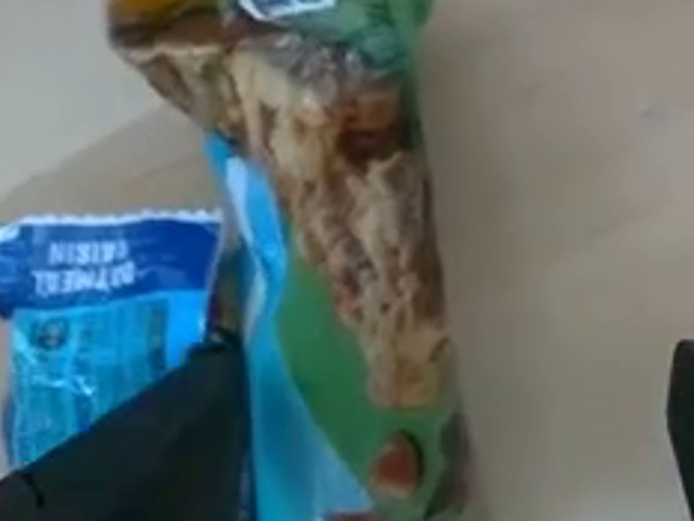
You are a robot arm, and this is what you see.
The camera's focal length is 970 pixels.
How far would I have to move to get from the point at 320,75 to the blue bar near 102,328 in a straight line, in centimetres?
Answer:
4.3 cm
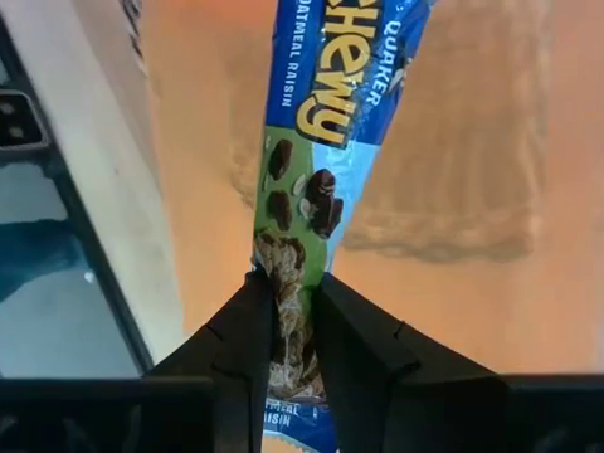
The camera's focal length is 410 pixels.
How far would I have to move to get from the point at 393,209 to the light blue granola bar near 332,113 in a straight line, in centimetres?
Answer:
16.5 cm
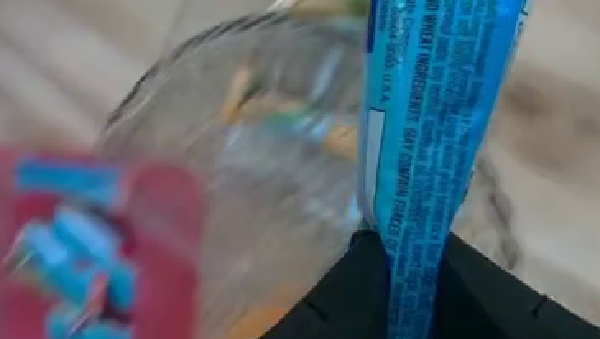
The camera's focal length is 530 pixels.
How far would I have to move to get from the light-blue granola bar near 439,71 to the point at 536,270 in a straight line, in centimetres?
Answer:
27.2 cm
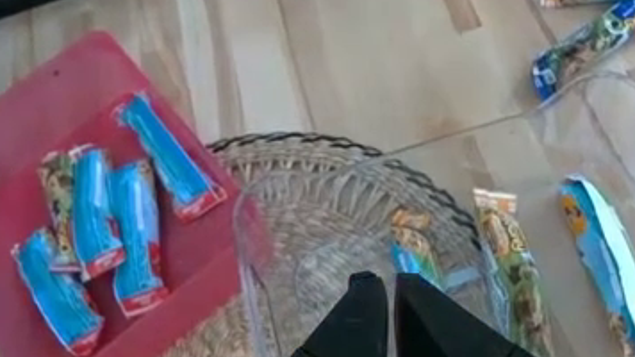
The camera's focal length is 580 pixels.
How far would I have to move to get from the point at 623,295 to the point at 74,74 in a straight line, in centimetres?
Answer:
45.8 cm
